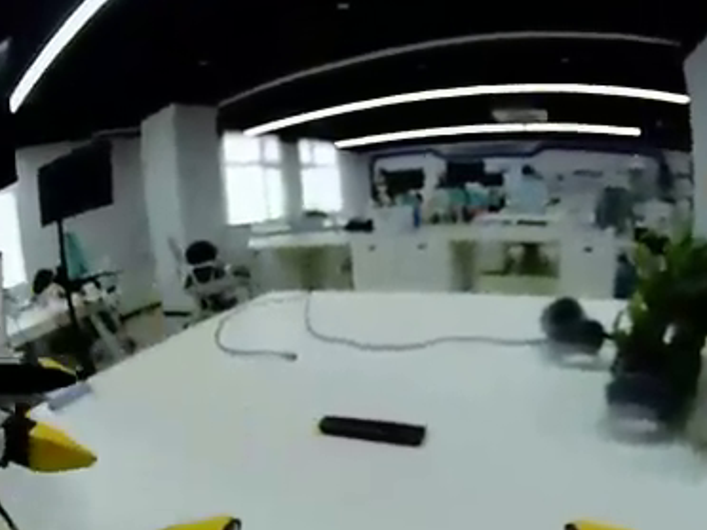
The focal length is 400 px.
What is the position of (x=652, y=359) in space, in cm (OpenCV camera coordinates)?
(41.8, 11.8, 43.9)

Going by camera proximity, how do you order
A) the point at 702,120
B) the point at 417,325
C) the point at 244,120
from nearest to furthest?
the point at 417,325 → the point at 702,120 → the point at 244,120

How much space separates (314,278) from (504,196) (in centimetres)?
208.8

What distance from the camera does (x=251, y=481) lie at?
420 mm

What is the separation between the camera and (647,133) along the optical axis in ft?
11.48

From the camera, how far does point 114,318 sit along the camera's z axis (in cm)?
221.1

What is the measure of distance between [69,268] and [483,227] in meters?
2.72

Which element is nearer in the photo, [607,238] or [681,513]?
[681,513]

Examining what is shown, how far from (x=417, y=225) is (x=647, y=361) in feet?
9.30

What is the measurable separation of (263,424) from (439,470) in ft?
0.91

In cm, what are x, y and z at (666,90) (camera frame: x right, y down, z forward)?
(313.0, -203.6, 299.1)

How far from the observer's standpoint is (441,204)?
154.45 inches

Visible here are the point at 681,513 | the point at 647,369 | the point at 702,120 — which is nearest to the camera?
the point at 681,513

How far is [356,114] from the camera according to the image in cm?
496.6

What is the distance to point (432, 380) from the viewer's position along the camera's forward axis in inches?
25.38

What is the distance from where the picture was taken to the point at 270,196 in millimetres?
4970

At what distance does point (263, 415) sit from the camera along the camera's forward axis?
583mm

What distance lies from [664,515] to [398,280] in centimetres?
269.8

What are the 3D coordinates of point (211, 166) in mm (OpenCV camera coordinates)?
(-1605, -1156, 4293)

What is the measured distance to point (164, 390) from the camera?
710 mm

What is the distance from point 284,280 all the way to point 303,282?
0.20 m

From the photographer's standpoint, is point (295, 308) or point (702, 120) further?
point (702, 120)

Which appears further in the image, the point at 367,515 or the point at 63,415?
the point at 63,415
